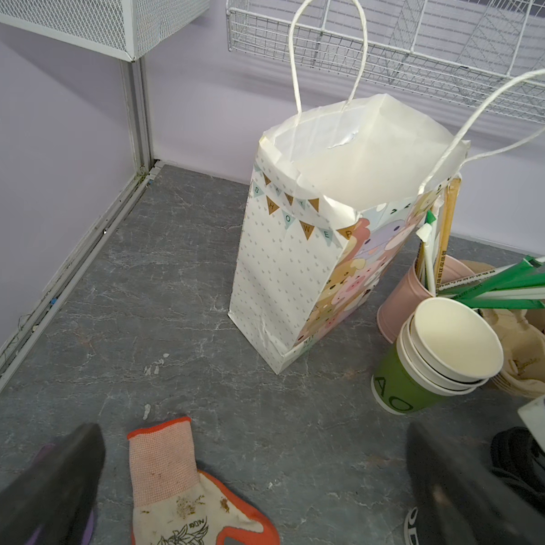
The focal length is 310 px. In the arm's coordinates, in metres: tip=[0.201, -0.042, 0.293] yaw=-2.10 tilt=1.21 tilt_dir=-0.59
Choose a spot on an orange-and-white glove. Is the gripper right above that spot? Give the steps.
Orange-and-white glove: at (185, 507)
Where the gripper would land: (202, 523)
Gap right in the image ~ -0.017 m
Gap up in the image ~ 0.012 m
Image right, in the arm's axes = (cos(yaw), sin(yaw)) = (cos(-2.10), sin(-2.10)) = (-0.505, -0.863)
Image up, in the arm's axes = (-sin(yaw), cos(yaw)) = (0.863, -0.505)
Move = gap right * image right + gap up * image up = -0.017 * (-0.505, -0.863) + 0.012 * (0.863, -0.505) = (0.019, 0.009) m
Target = tip + move = (0.201, -0.042) + (0.019, 0.009) = (0.220, -0.033) m
Distance to move = sqrt(0.019**2 + 0.009**2) = 0.021 m
Lined up (within 0.02 m)? 0.021 >= 0.02, so no
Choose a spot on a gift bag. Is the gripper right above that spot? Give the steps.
Gift bag: at (355, 165)
Where the gripper would land: (202, 523)
Gap right in the image ~ 0.171 m
Gap up in the image ~ 0.358 m
Image right, in the arm's axes = (cos(yaw), sin(yaw)) = (cos(-2.10), sin(-2.10)) = (-0.505, -0.863)
Image up, in the arm's axes = (-sin(yaw), cos(yaw)) = (0.863, -0.505)
Move = gap right * image right + gap up * image up = 0.171 * (-0.505, -0.863) + 0.358 * (0.863, -0.505) = (0.223, -0.328) m
Target = tip + move = (0.201, -0.042) + (0.223, -0.328) = (0.424, -0.370) m
Distance to move = sqrt(0.223**2 + (-0.328)**2) = 0.397 m
Lined up (within 0.02 m)? 0.397 >= 0.02, so no
